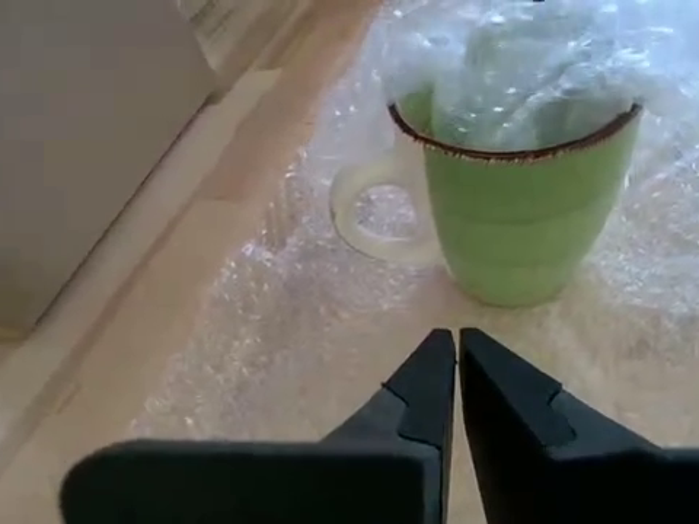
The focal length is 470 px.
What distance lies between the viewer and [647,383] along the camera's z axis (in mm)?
177

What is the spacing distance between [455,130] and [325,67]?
29.0 centimetres

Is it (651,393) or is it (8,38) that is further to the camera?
(8,38)

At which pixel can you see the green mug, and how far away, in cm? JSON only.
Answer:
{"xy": [524, 197], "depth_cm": 14.8}

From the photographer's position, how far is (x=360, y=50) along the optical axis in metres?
0.407

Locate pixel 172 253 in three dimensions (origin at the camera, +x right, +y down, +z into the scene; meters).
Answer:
(-0.107, -0.005, 0.299)

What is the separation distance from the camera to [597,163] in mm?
138

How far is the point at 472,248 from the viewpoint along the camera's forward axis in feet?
0.593

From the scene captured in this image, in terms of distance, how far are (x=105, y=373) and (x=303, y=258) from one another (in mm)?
117

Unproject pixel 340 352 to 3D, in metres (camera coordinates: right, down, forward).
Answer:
(-0.004, 0.043, 0.224)

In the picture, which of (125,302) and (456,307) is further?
(125,302)

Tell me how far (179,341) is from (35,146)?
13.9cm

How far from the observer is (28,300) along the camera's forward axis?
281mm

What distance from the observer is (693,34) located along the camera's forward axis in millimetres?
314

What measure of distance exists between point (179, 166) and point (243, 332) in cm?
16.9

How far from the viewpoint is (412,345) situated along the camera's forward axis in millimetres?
216

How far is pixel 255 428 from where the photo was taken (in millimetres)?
211

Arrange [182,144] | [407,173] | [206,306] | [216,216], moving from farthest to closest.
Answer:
1. [182,144]
2. [216,216]
3. [206,306]
4. [407,173]
